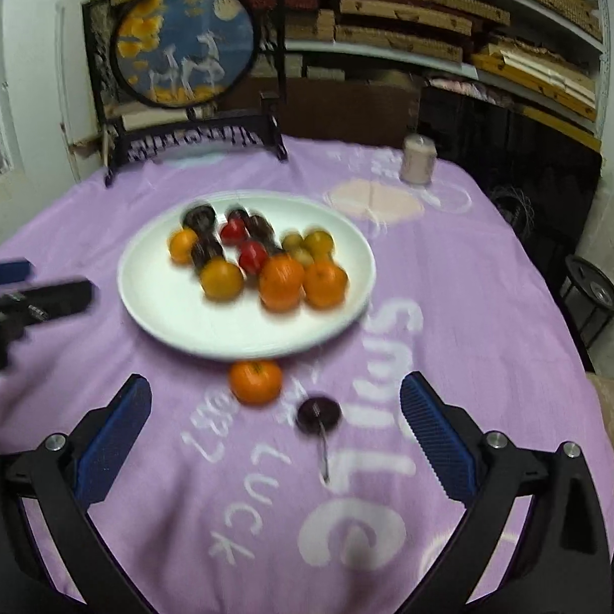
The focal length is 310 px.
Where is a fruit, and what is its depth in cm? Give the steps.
Position in the image: (282, 275)
Edge pixels: (278, 313), (282, 256)
Size in the image = √((282 - 278)² + (313 - 256)²) = 57 px
Physical size ≈ 5.0 cm
Distance = focal length · physical size / size in the image = 310 · 5.0 / 57 = 27.2 cm
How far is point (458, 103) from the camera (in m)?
0.88
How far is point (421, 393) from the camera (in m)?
0.09
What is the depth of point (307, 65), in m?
1.08
